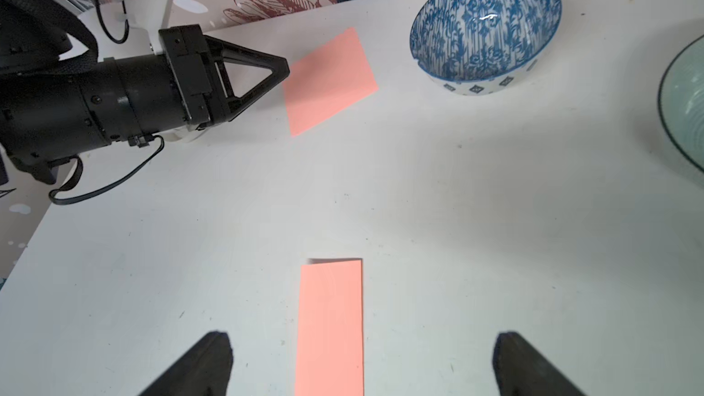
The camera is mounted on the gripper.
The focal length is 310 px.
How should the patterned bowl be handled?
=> Gently, by the rim
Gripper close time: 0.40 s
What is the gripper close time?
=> The gripper close time is 0.40 s.
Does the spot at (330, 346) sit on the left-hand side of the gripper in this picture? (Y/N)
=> Y
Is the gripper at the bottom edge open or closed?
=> Open
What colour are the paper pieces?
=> Salmon pink
